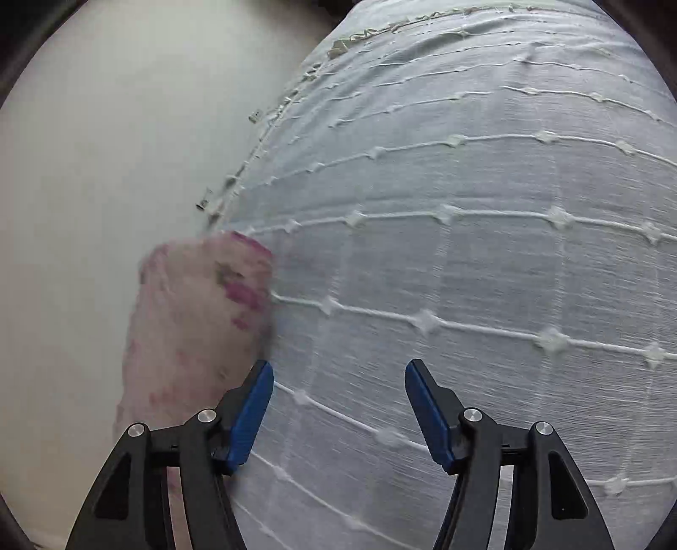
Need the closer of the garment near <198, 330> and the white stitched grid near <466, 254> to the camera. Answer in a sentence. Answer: The white stitched grid sits closer.
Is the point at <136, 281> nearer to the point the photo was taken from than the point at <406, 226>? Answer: no
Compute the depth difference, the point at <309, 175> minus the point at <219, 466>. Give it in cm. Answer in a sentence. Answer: The point at <309, 175> is 16.4 cm farther back.
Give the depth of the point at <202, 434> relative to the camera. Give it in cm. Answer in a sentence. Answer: It's about 6.3 cm away.
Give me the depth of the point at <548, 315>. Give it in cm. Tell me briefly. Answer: 8.9 cm, roughly.
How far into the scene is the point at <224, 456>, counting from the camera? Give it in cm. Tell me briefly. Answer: Somewhere near 6.1 cm.
